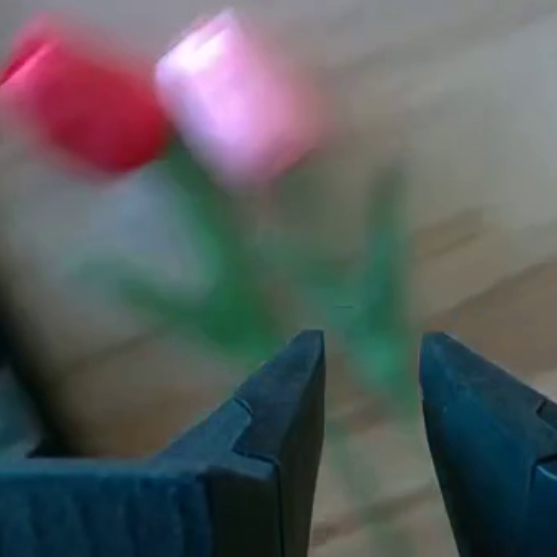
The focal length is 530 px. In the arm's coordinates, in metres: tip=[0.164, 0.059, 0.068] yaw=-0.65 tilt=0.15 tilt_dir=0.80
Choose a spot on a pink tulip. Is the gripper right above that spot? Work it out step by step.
Pink tulip: pixel (231, 94)
Going straight down, the gripper lands at: (354, 274)
Gap right in the picture ≈ -0.038 m
Gap up in the picture ≈ 0.060 m
Picture right, in the arm's axes = (cos(yaw), sin(yaw)) = (cos(-0.65), sin(-0.65)) = (0.796, -0.605)
Picture up, in the arm's axes = (-sin(yaw), cos(yaw)) = (0.605, 0.796)
Move = gap right × picture right + gap up × picture up = -0.038 × (0.796, -0.605) + 0.060 × (0.605, 0.796) = (0.006, 0.071) m
Target = tip + move = (0.164, 0.059) + (0.006, 0.071) = (0.170, 0.130) m
Distance to move = √(0.006² + 0.071²) = 0.071 m
Lined up (within 0.02 m)? 0.071 ≥ 0.02, so no
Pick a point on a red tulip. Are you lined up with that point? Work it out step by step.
Red tulip: pixel (82, 100)
Going straight down, the gripper lands at: (354, 274)
Gap right in the picture ≈ -0.081 m
Gap up in the picture ≈ 0.058 m
Picture right, in the arm's axes = (cos(yaw), sin(yaw)) = (cos(-0.65), sin(-0.65)) = (0.796, -0.605)
Picture up, in the arm's axes = (-sin(yaw), cos(yaw)) = (0.605, 0.796)
Move = gap right × picture right + gap up × picture up = -0.081 × (0.796, -0.605) + 0.058 × (0.605, 0.796) = (-0.029, 0.095) m
Target = tip + move = (0.164, 0.059) + (-0.029, 0.095) = (0.135, 0.154) m
Distance to move = √((-0.029)² + 0.095²) = 0.099 m
Lined up (within 0.02 m)? 0.099 ≥ 0.02, so no
